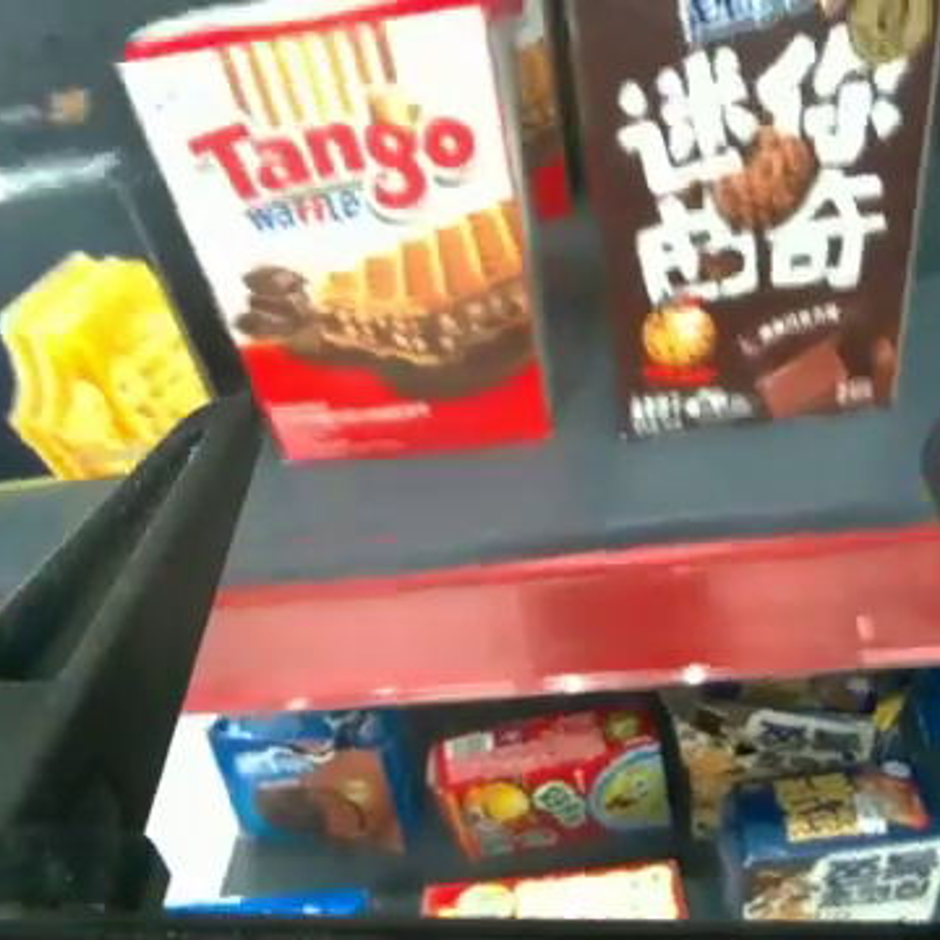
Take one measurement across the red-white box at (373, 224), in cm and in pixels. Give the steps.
True size ≈ 10.2 cm
Edges: (191, 238), (526, 213)
Apparent size = √((526 - 191)² + (238 - 213)²) = 336 px
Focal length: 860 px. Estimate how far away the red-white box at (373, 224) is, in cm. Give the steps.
Depth = focal length × true size / apparent size = 860 × 10.2 / 336 = 26.1 cm
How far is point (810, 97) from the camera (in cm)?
22.5
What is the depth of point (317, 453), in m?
0.311
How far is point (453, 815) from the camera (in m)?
0.613
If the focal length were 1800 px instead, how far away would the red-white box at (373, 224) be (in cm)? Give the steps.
Depth = focal length × true size / apparent size = 1800 × 10.2 / 336 = 54.6 cm
